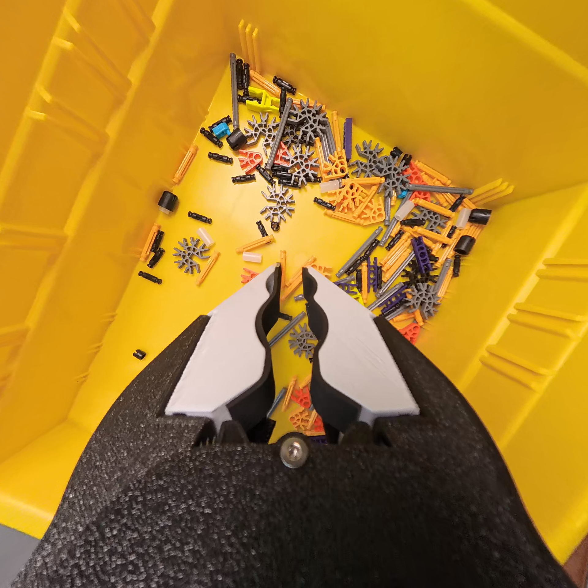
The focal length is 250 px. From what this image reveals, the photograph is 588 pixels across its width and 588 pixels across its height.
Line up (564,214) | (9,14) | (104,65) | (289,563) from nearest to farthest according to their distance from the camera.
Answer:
1. (289,563)
2. (9,14)
3. (104,65)
4. (564,214)

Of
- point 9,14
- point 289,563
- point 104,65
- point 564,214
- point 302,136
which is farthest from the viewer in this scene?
point 302,136

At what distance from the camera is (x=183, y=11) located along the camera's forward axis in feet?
0.343

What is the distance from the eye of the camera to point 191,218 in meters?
0.155

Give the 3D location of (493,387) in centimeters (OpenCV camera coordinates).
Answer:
(8.7, 4.1, 10.8)

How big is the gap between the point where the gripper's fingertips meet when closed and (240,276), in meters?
0.036

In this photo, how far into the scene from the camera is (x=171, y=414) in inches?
2.48

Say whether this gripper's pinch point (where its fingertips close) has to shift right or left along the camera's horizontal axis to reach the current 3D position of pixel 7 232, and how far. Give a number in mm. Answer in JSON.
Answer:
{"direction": "left", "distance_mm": 102}

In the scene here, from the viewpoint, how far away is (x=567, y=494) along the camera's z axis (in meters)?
0.075

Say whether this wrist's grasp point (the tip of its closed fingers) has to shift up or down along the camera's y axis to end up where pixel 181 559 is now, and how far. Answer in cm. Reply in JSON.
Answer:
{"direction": "down", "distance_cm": 5.6}

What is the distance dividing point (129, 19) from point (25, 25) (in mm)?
36

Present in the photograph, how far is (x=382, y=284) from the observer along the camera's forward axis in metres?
0.162

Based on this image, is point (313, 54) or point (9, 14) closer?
point (9, 14)

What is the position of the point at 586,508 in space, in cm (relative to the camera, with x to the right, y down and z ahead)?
(8.5, 6.2, 7.2)

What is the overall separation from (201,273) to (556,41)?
0.568ft

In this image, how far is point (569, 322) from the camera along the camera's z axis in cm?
9.4

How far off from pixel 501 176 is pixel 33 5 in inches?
7.57

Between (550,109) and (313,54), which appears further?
(313,54)

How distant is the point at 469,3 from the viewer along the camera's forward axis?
0.078 meters

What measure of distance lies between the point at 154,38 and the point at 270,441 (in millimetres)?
225

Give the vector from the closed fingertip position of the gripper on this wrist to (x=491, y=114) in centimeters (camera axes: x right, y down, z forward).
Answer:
(8.3, -6.1, -4.9)

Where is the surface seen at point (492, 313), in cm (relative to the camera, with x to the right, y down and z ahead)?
(9.9, 1.0, 12.3)

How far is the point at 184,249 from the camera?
6.09 inches

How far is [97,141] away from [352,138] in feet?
0.427

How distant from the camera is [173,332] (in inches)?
6.47

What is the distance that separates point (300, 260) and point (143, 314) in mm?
110

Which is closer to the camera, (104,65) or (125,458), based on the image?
(125,458)
